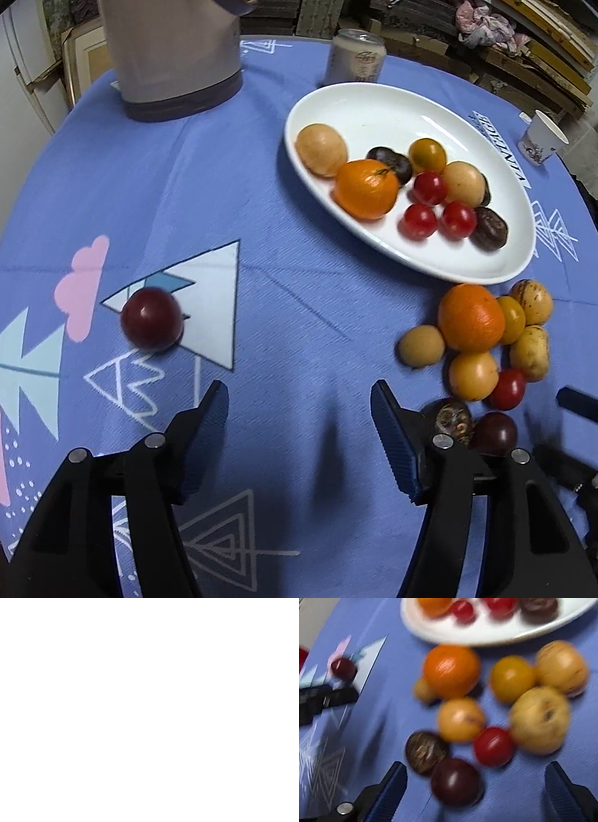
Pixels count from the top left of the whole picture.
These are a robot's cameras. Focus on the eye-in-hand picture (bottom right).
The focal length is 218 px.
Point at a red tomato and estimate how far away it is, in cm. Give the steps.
Pixel: (493, 747)
Edge pixels: (480, 734), (509, 761)
Apparent size = √((509 − 480)² + (761 − 734)²) = 40 px
Actual size ≈ 3.0 cm
Depth = focal length × actual size ÷ apparent size = 218 × 3.0 ÷ 40 = 16.4 cm
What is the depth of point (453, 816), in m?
0.168
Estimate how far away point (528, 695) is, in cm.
14.5
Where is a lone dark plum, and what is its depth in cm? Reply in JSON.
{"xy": [343, 668], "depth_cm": 26.9}
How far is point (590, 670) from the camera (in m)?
0.170
